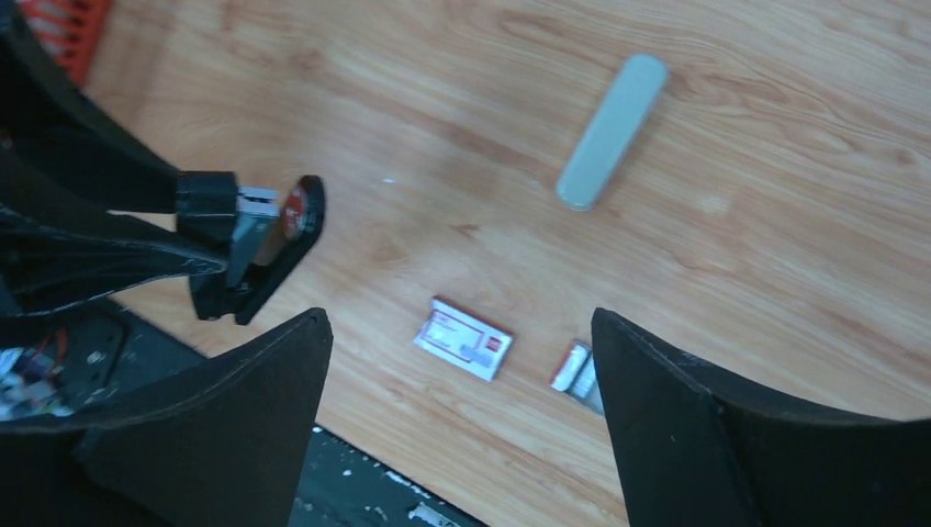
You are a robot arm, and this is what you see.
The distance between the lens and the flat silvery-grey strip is 30cm.
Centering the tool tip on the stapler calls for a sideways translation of 9cm left.
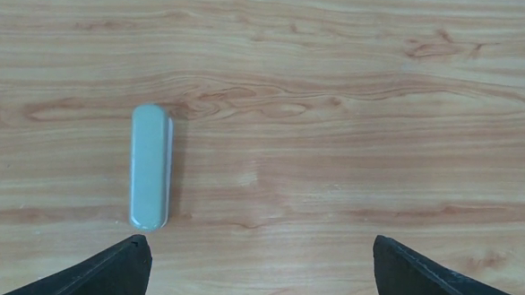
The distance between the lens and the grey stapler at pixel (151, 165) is 31cm.
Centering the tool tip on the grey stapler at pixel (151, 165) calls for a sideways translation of 9cm left.
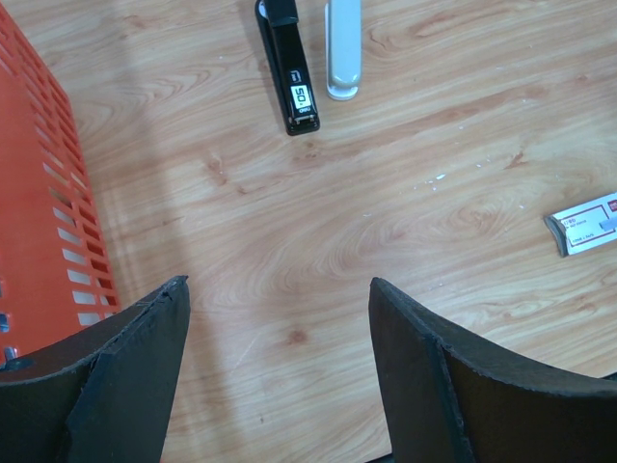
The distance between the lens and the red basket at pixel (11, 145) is 24cm.
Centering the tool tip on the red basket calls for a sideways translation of 16cm left.
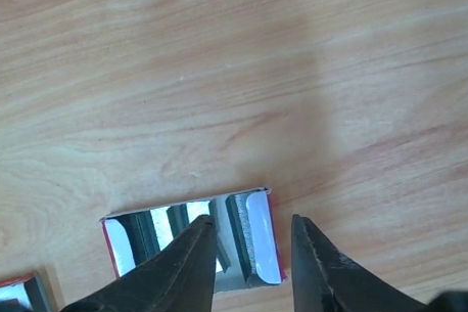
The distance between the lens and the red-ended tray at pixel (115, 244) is 18cm.
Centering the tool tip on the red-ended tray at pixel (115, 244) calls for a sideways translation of 5cm left.
